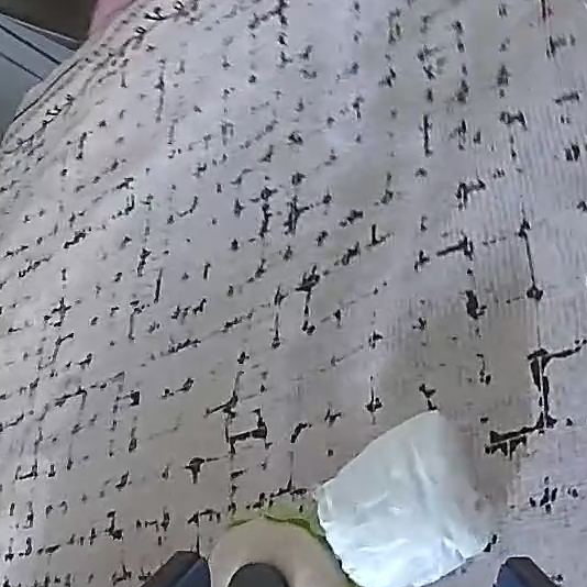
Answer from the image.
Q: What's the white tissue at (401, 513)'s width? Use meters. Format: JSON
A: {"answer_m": 0.043}
